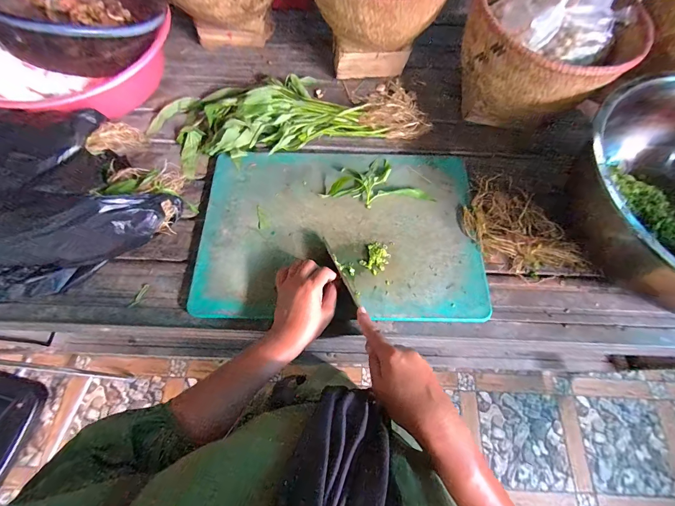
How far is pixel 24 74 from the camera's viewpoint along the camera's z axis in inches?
20.83

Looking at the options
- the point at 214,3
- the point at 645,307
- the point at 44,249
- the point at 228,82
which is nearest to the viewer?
the point at 44,249

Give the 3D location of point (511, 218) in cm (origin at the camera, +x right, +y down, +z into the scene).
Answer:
(28.9, -5.8, 50.4)

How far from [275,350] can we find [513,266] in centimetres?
38.6

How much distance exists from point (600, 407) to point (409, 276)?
1423 mm

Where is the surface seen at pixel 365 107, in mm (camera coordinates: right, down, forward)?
(53, -278, 575)

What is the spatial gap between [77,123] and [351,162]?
42.8 cm

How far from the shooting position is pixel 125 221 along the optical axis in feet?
1.340

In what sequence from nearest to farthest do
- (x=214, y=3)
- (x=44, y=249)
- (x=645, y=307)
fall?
(x=44, y=249)
(x=645, y=307)
(x=214, y=3)

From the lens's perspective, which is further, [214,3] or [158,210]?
[214,3]

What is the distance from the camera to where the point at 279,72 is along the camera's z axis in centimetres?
66.7

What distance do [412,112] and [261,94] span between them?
0.286 m

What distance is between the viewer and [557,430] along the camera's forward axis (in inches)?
48.93

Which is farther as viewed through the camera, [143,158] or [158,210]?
[143,158]

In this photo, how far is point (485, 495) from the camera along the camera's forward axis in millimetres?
269

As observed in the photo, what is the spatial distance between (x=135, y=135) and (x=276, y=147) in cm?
27.5

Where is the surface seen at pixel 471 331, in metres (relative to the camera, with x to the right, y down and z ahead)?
(0.200, 0.118, 0.451)

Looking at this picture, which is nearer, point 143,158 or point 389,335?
point 389,335

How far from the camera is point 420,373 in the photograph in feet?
1.069

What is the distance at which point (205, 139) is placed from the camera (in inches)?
22.66

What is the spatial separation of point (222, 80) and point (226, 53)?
6.3 cm

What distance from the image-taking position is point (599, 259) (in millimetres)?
467

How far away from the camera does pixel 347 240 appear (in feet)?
1.596
